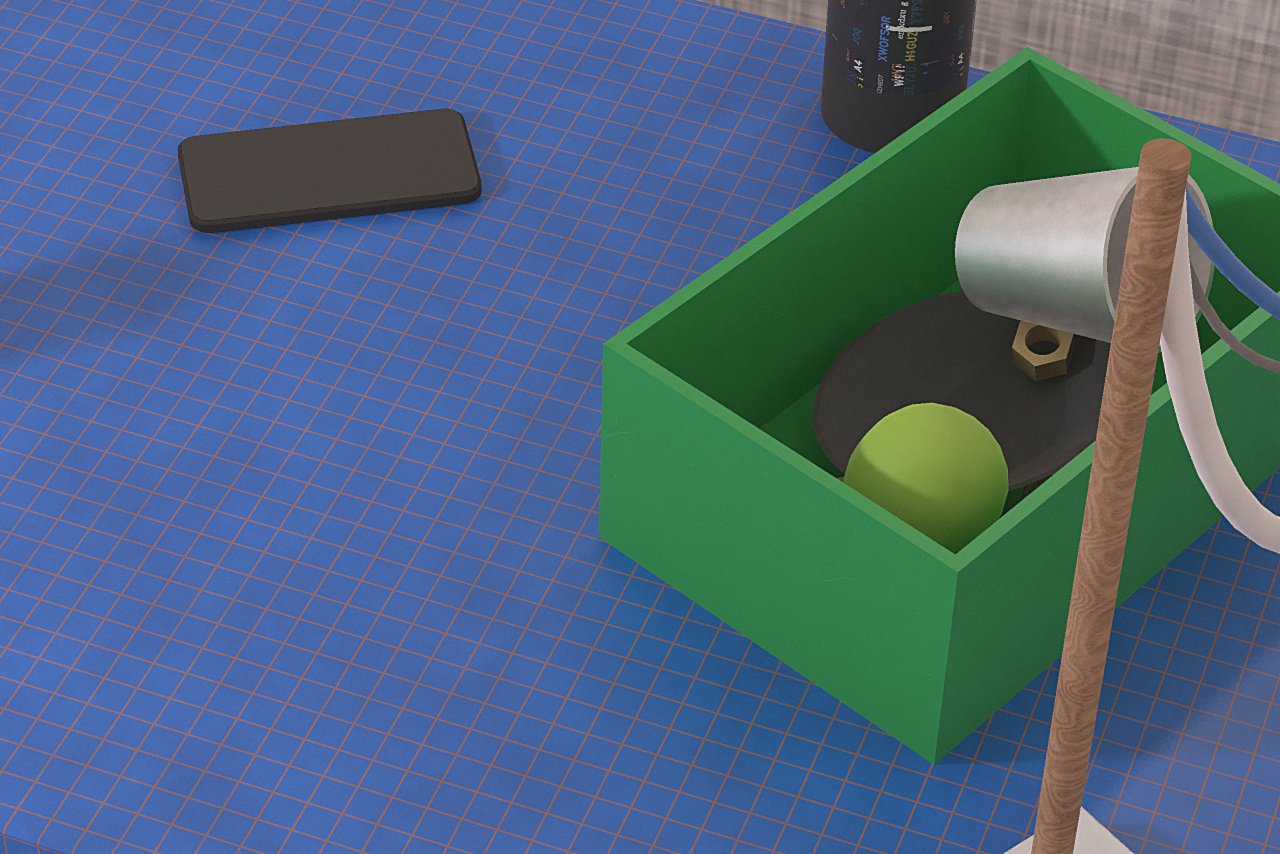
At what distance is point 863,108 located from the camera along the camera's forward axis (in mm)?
1802

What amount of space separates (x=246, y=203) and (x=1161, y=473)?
1.643 feet

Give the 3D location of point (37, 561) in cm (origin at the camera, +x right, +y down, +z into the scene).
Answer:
(-27.5, 6.1, 159.0)

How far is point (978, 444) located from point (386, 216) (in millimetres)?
405

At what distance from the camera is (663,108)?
184.2 cm

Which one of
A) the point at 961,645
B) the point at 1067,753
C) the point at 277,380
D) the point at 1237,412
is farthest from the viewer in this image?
the point at 277,380

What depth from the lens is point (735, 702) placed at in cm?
153.8

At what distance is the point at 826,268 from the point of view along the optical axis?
163.3cm

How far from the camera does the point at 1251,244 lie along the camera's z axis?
5.386 ft

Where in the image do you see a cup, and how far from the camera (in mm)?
(1057, 250), 1552 mm

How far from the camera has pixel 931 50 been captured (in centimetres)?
177.3

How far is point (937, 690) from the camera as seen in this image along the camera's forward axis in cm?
148.4

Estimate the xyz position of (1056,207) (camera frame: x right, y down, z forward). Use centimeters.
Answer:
(18.6, -9.8, 156.1)

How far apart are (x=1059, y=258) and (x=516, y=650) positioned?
0.978 ft

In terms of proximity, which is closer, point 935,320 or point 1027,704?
point 1027,704

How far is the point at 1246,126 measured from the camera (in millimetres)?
2213

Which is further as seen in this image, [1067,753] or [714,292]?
[714,292]

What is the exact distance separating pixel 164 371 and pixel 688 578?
29.0 centimetres
